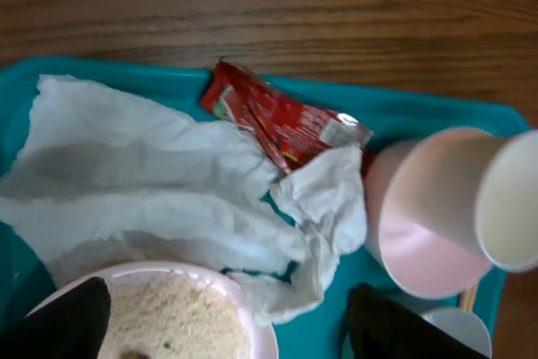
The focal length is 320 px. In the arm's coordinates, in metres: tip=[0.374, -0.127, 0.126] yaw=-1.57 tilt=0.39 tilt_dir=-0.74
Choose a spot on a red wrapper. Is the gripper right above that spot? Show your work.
Red wrapper: at (296, 129)
Going straight down, the gripper lands at: (181, 206)
Offset right in the picture ~ 0.074 m
Offset up in the picture ~ 0.048 m
Picture right, in the arm's axes = (cos(yaw), sin(yaw)) = (cos(-1.57), sin(-1.57)) = (0.001, -1.000)
Picture up, in the arm's axes = (-sin(yaw), cos(yaw)) = (1.000, 0.001)
Move = offset right * picture right + offset up * picture up = 0.074 * (0.001, -1.000) + 0.048 * (1.000, 0.001) = (0.048, -0.074) m
New position = tip + move = (0.374, -0.127) + (0.048, -0.074) = (0.422, -0.201) m
Length of the move = sqrt(0.048**2 + (-0.074)**2) = 0.088 m
Lined up (within 0.02 m)? 0.088 >= 0.02, so no
